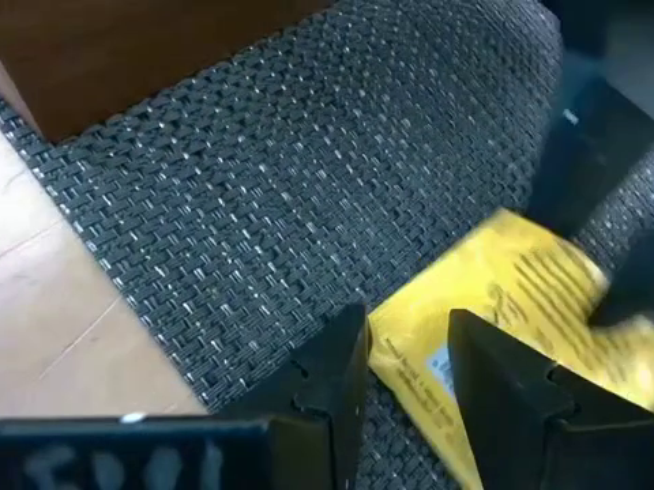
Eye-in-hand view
Q1. Work out where to send the fingers, relative to themselves, to reach the yellow sachet at pixel x=512, y=274. Roughly is fine. Say it as you would aloud.
A1. Right twenty-seven millimetres, up nine millimetres, forward eleven millimetres.

